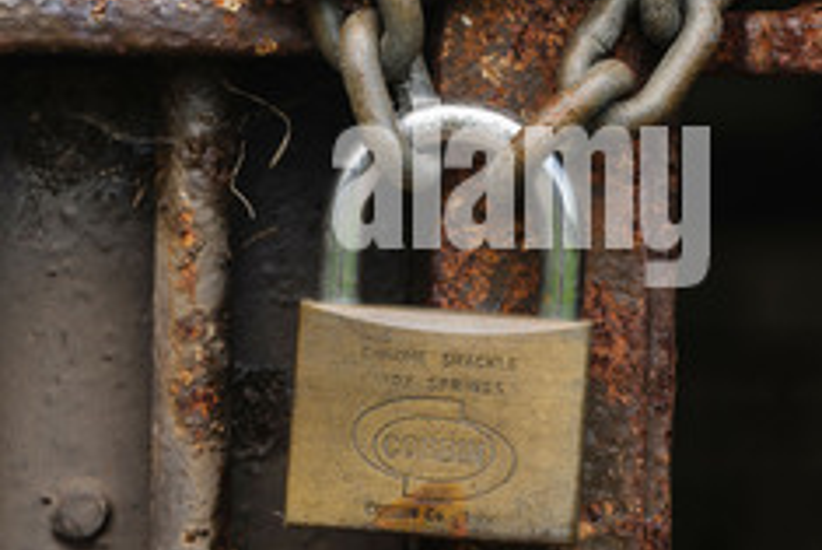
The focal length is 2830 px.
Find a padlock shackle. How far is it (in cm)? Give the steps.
Position in the image: (438, 134)
Opposite edges: (337, 183), (578, 225)
Size in pixels = √((578 − 337)² + (225 − 183)²) = 245 px
Actual size ≈ 4.3 cm
Distance = focal length × actual size / size in pixels = 2830 × 4.3 / 245 = 49.7 cm
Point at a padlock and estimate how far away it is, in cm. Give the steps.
Position in the image: (442, 390)
Opposite edges: (414, 530), (501, 117)
Size in pixels = √((501 − 414)² + (530 − 117)²) = 422 px
Actual size ≈ 7.2 cm
Distance = focal length × actual size / size in pixels = 2830 × 7.2 / 422 = 48.3 cm
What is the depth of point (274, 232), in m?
0.537
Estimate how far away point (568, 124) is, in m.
0.482
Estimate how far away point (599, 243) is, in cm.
50.3
